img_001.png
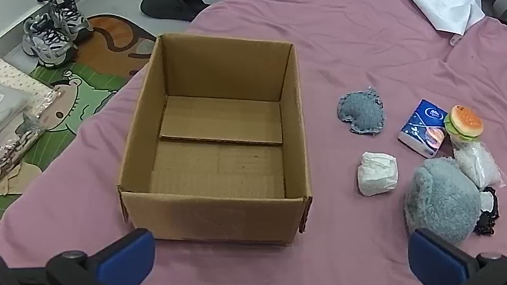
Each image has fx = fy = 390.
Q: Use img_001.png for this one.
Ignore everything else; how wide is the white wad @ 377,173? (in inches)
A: approximately 1.8 inches
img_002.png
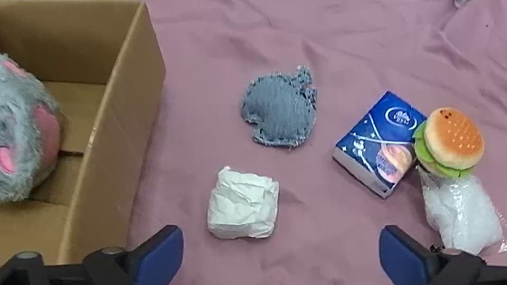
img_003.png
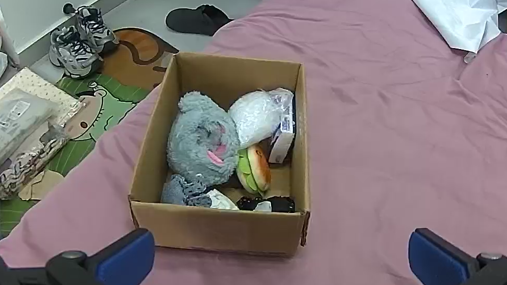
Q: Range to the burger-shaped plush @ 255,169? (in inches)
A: approximately 16.1 inches
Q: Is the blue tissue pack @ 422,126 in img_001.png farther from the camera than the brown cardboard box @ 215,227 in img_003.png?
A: yes
